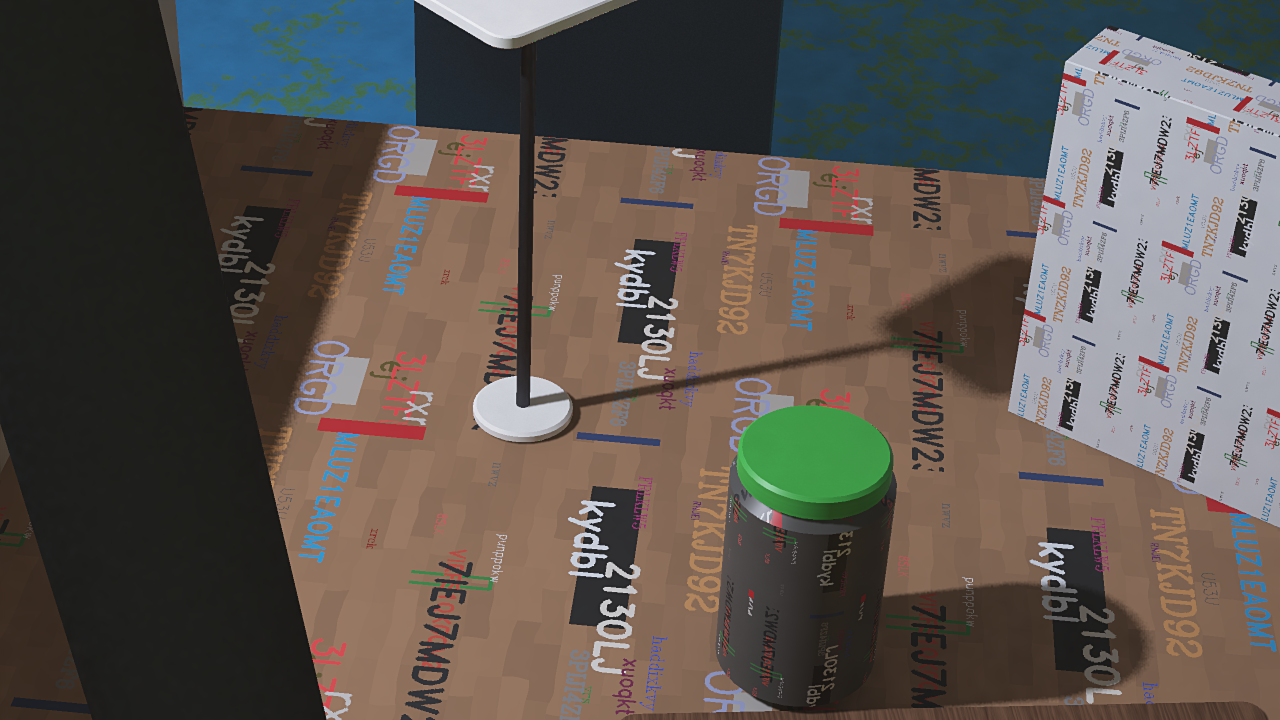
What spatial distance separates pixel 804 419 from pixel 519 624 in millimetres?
212

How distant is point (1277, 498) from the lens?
1.461 metres

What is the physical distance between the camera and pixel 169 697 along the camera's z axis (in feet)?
2.631

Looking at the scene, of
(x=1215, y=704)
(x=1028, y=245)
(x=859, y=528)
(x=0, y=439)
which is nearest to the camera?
(x=859, y=528)

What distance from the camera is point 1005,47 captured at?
3.329 meters

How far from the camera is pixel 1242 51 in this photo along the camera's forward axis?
334.7 centimetres

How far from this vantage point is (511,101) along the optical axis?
8.278 ft

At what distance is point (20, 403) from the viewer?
740 millimetres

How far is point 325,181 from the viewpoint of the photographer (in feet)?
5.709

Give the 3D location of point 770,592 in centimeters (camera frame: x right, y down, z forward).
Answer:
(6.8, 12.2, 127.8)

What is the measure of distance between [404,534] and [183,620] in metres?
0.649

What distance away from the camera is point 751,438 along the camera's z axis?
1.277 metres

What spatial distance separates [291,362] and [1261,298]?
60.5cm

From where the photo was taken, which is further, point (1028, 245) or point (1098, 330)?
point (1028, 245)

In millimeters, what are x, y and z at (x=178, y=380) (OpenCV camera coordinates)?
(-140, 6, 740)

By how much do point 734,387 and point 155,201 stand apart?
0.878m

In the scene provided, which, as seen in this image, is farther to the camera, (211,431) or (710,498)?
(710,498)

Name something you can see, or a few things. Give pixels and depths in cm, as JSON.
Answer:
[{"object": "jar", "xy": [805, 555], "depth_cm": 125.6}]
